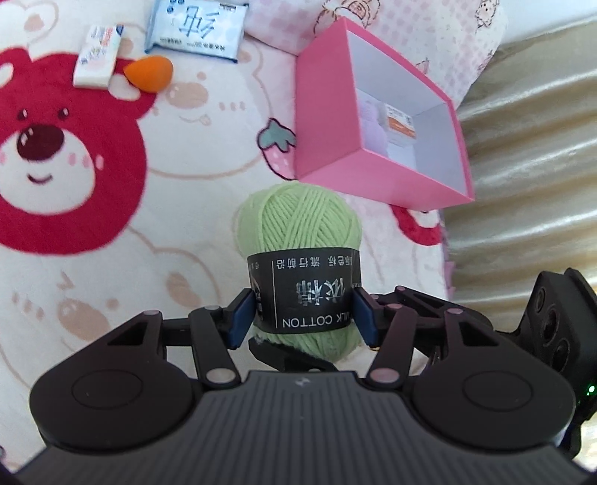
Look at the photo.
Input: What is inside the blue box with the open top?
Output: The open box is pink, not blue, and it holds a few small items, including something light purple.
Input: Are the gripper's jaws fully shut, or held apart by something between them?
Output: Held apart, around an object
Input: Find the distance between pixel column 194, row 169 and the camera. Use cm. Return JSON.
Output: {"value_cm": 25.5}
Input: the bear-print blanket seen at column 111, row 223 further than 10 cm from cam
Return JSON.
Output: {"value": true}
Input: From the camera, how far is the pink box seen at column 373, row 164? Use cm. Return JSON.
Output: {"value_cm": 26.8}
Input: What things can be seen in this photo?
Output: Yarn ball, open box, two small packets, orange sponge-like object, printed blanket, gripper
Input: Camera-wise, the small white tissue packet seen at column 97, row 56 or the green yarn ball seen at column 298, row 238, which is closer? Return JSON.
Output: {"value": "green yarn ball"}
